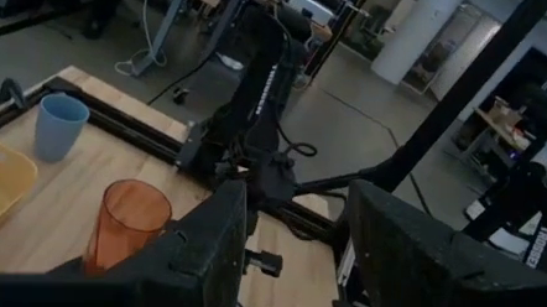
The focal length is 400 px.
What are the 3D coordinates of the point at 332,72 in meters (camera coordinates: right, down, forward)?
(0.811, -1.128, 5.528)

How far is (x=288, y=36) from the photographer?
679 millimetres

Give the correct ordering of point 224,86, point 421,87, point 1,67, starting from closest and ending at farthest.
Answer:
1. point 1,67
2. point 224,86
3. point 421,87

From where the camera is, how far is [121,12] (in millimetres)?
3567

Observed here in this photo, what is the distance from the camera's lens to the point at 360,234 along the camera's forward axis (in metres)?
0.096

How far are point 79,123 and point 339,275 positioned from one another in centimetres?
61.8

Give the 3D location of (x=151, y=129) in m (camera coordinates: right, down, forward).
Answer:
(-0.286, -0.057, 0.930)

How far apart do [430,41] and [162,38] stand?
386.8 cm

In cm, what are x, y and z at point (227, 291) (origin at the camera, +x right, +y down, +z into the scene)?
(-1.0, 2.8, 8.3)

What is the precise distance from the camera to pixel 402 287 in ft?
0.250

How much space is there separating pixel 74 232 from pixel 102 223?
0.165m

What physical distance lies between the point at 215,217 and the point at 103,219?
0.464 m

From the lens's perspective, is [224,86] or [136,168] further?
[224,86]

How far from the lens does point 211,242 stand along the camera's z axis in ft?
0.229

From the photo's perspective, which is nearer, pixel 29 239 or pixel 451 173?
pixel 29 239

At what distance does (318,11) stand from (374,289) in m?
2.782

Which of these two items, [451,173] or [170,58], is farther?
[451,173]

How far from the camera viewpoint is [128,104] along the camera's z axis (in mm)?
970

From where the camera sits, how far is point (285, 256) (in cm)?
86.2

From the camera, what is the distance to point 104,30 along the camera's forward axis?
324.8 cm

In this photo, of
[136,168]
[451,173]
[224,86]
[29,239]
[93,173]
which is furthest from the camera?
[451,173]

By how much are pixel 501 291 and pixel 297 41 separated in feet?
2.196

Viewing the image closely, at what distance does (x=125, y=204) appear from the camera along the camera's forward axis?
1.757 feet
